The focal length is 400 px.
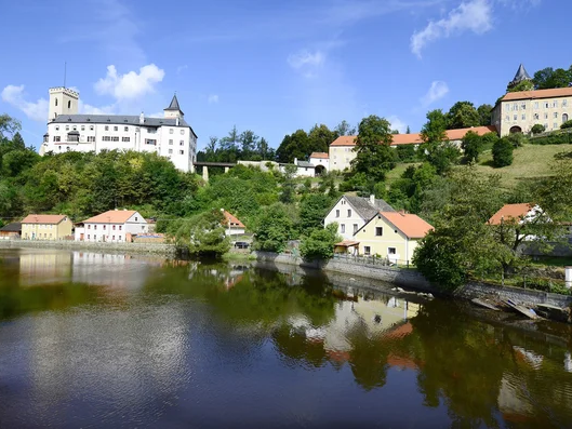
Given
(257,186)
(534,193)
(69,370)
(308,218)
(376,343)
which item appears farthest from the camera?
(257,186)

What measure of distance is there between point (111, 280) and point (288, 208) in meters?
27.6

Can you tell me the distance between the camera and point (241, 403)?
12091mm

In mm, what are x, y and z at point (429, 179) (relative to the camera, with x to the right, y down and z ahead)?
(21283, -5110, 59376)

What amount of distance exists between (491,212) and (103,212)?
6130cm

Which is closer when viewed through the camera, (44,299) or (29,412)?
(29,412)

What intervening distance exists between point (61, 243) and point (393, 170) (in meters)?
56.8

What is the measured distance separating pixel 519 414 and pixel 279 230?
34.1 m

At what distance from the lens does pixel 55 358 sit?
15350mm

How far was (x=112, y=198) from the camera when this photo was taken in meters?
68.2

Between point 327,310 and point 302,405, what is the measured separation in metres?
12.3

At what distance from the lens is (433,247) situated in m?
27.0

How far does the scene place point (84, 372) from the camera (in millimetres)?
14082

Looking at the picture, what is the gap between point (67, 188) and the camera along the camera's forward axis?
2796 inches

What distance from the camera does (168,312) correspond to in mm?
22553

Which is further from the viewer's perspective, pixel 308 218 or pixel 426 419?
pixel 308 218

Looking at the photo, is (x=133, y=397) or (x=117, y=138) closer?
(x=133, y=397)

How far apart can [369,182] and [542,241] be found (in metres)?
43.2

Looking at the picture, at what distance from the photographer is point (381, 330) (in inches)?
793

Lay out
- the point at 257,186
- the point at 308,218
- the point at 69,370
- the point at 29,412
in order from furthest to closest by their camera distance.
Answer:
the point at 257,186, the point at 308,218, the point at 69,370, the point at 29,412

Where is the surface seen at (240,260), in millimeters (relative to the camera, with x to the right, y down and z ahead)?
(-5384, 5532, 48054)

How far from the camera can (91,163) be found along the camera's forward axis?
7329cm

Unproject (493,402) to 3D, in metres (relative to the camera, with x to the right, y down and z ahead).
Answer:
(6.43, 5.83, 12.40)
